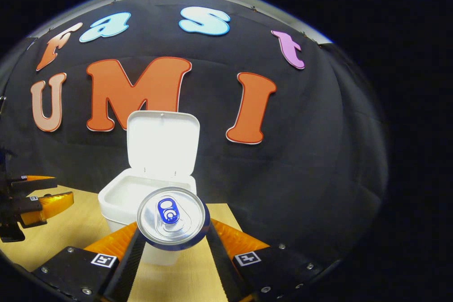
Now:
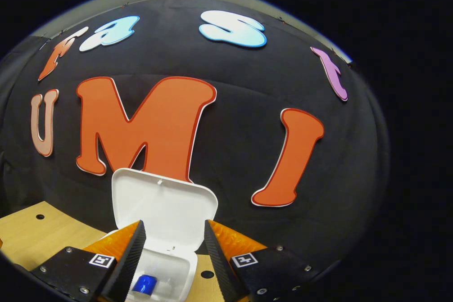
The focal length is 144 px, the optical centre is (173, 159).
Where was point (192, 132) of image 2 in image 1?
[177, 90]
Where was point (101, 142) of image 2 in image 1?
[111, 103]
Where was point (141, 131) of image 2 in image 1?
[142, 92]
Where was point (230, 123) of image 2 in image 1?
[202, 83]
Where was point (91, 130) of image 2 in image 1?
[101, 97]
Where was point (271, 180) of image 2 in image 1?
[238, 121]
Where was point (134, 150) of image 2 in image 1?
[138, 104]
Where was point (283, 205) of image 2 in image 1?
[254, 143]
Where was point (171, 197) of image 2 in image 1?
[169, 125]
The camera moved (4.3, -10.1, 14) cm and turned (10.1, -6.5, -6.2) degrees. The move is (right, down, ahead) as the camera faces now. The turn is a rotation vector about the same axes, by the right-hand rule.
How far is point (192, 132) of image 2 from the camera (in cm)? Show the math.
Match in image 1: (177, 90)
Lens distortion: too large to triangulate
Depth ≈ 29.2 cm
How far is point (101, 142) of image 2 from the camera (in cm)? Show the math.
Match in image 1: (111, 103)
Lens distortion: too large to triangulate
Depth ≈ 33.4 cm
